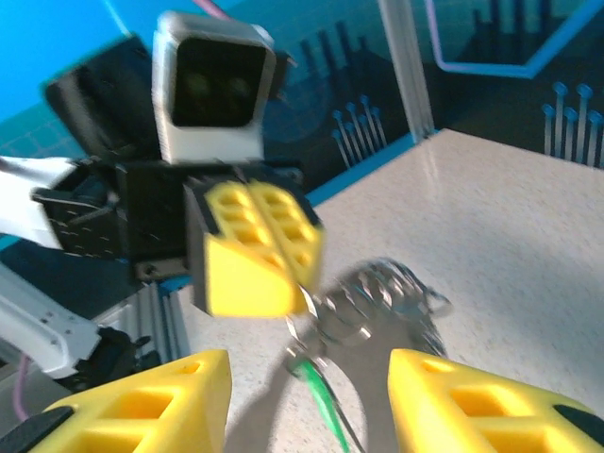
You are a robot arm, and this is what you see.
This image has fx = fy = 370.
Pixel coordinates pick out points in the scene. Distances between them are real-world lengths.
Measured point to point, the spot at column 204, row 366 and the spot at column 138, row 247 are 12.0 centimeters apart.
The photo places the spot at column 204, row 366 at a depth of 7.9 centimeters.
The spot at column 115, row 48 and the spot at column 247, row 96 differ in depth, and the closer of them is the spot at column 247, row 96.
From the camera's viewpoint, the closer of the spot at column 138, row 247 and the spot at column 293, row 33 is the spot at column 138, row 247.
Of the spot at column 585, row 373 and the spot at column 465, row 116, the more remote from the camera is the spot at column 465, row 116.
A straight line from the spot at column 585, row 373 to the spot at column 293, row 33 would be 70.7 centimeters long.
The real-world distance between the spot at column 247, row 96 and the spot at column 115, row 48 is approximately 10.6 centimeters.
